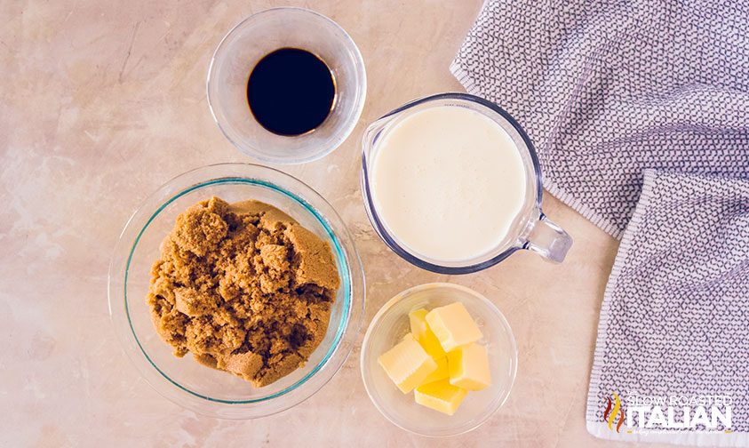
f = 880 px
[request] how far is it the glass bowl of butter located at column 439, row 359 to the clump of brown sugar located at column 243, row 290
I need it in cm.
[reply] Approx. 15.3 cm
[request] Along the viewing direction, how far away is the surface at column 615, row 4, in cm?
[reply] Approx. 61.7 cm
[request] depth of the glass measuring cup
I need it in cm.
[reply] Approx. 55.1 cm
